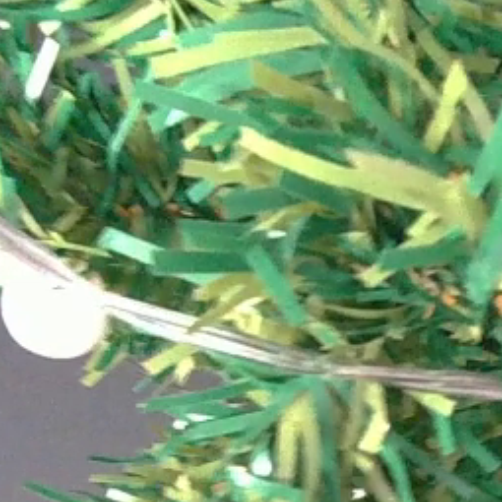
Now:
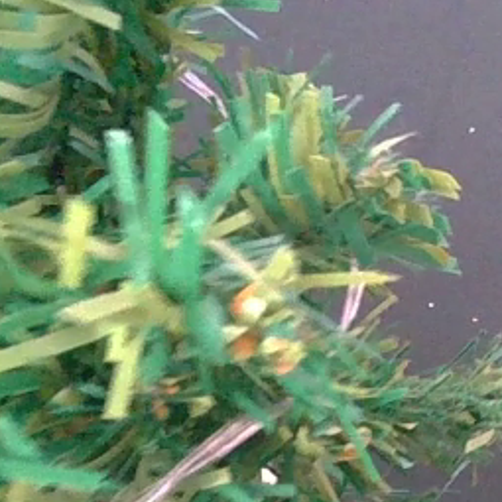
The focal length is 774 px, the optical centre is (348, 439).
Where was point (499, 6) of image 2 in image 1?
out of view
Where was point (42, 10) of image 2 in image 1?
out of view
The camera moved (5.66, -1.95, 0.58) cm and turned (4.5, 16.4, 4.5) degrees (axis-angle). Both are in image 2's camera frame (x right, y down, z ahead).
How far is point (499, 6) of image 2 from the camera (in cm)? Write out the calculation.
In image 1: out of view, so can't triangulate
Estimated depth ≈ 40.7 cm
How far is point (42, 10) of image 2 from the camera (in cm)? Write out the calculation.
In image 1: out of view, so can't triangulate
Estimated depth ≈ 8.7 cm
